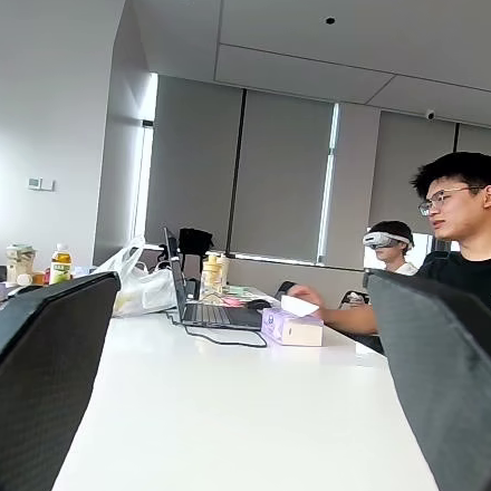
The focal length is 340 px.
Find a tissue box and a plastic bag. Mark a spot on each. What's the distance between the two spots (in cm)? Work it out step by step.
Tissue box: pixel (288, 328), depth ≈ 70.3 cm
Plastic bag: pixel (147, 291), depth ≈ 88.4 cm
Gap across the image ≈ 35.0 cm
Depth gap = 88.4 − 70.3 = 18.1 cm
Straight-line distance = √(gap across the image² + depth gap²) = √(35.0² + 18.1²) = 39.4 cm
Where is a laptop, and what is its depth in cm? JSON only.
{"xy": [237, 321], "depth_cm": 88.4}
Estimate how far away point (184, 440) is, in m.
0.305
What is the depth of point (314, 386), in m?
0.475
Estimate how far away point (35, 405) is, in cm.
6.5
